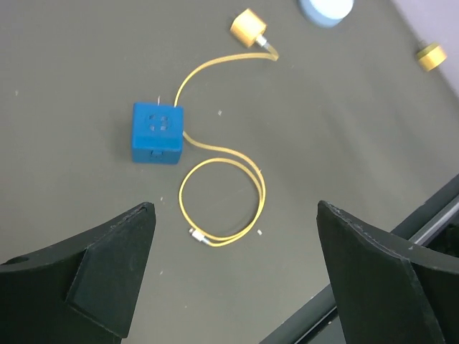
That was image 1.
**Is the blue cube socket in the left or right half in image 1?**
left

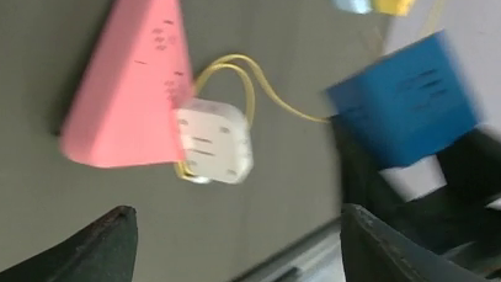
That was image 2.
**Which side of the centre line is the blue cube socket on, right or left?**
right

